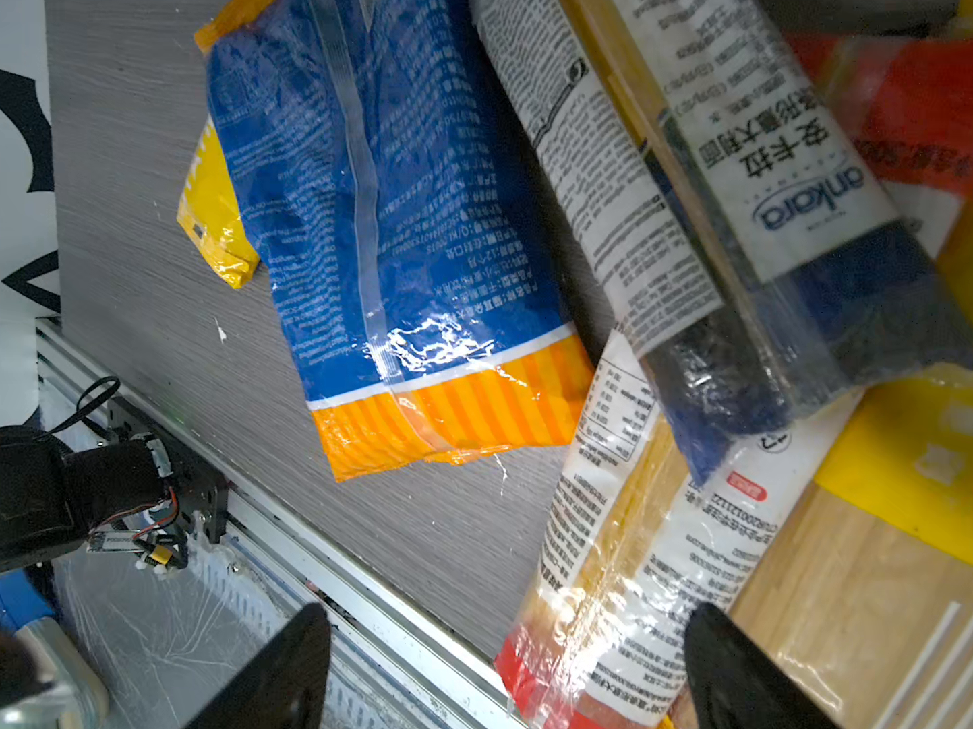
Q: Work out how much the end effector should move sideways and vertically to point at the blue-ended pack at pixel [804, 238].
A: Right by 7.8 cm / up by 6.2 cm.
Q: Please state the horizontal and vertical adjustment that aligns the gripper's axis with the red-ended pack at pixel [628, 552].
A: Right by 4.5 cm / down by 4.6 cm.
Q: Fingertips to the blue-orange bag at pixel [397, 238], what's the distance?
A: 15.4 cm.
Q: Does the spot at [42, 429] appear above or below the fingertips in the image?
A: Above.
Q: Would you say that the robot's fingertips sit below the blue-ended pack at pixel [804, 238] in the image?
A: Yes.
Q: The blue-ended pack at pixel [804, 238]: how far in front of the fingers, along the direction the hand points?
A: 5.7 cm.
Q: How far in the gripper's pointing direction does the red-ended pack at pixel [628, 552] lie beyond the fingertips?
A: 5.8 cm.
